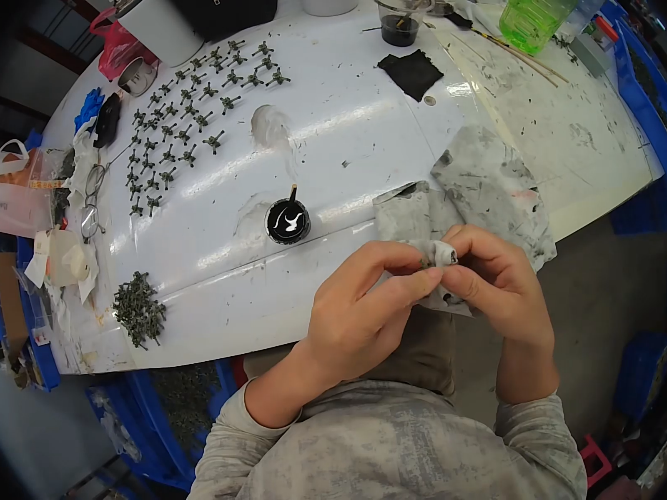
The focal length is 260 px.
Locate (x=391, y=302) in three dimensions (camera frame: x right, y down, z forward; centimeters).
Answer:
(3.0, 2.7, 12.8)

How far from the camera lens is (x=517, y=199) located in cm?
21.2

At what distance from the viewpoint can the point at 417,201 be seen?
207 mm

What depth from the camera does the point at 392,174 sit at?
0.755 ft

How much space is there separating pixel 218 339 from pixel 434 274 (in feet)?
0.755

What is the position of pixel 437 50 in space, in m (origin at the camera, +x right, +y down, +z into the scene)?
(0.126, -0.249, 0.227)

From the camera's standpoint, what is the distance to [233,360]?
487mm

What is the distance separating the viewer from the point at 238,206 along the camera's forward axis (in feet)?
0.812

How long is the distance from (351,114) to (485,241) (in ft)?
0.586

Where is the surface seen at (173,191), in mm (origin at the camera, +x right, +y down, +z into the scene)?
(-193, -70, 259)

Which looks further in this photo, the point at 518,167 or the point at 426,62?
the point at 426,62

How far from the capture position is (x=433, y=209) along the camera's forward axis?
22.2 centimetres

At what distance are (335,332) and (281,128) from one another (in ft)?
0.692

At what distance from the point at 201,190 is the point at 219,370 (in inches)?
16.55

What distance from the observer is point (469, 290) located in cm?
15.6

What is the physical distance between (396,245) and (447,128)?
0.542ft

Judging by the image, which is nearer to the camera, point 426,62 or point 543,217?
point 543,217

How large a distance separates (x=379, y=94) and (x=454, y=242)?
0.179m

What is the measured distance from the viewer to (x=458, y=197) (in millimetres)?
209

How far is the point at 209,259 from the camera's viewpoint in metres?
0.250
